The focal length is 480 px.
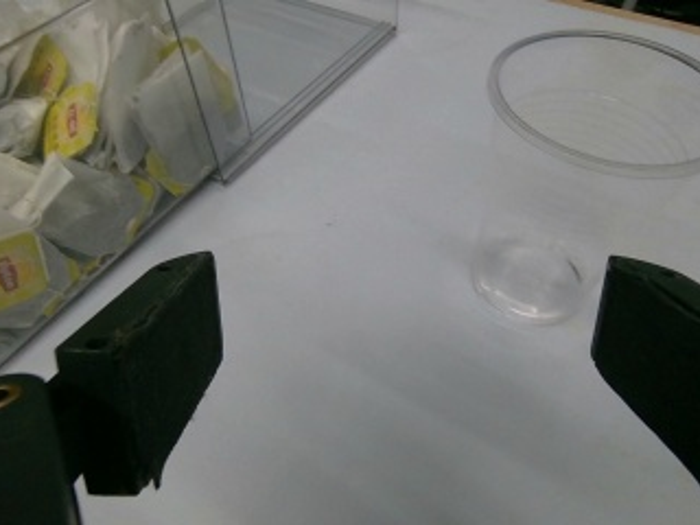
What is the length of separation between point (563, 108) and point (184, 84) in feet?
0.500

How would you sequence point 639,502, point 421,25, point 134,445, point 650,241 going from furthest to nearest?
point 421,25 > point 650,241 > point 639,502 > point 134,445

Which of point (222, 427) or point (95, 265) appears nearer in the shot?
point (222, 427)

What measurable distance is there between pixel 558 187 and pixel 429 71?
0.685ft

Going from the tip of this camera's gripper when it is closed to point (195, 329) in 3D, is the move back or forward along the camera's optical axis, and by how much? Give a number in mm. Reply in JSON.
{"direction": "back", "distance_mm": 32}

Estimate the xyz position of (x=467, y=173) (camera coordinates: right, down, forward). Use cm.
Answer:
(6.3, -4.7, 25.2)

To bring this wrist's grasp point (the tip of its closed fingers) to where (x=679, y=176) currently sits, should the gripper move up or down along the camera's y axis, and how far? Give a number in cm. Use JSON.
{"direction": "up", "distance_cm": 2.8}

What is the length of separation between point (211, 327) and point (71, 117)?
15.4cm

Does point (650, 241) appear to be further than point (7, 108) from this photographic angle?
Yes

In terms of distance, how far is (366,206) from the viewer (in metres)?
0.239

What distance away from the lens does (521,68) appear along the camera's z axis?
157 mm

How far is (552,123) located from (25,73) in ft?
0.701

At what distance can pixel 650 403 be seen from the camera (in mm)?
75

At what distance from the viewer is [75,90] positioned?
196mm

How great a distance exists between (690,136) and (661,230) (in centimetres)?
10.1

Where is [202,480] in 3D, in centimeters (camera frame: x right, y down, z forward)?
(-5.0, 7.5, 16.4)

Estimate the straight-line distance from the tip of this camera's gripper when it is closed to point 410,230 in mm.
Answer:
120

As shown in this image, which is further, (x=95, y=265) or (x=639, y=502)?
(x=95, y=265)

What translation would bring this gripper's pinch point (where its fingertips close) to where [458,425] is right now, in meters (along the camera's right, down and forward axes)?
(0.027, 0.053, 0.060)

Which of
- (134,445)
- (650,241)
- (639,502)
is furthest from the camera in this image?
(650,241)

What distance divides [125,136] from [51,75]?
0.043 meters

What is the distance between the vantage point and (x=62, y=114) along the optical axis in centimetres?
19.6

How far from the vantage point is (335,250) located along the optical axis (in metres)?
0.223

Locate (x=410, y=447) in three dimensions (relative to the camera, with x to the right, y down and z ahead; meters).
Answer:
(0.021, 0.066, 0.168)

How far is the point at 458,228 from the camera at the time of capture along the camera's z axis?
0.229m

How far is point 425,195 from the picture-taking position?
242 millimetres

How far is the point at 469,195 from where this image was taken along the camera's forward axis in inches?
9.50
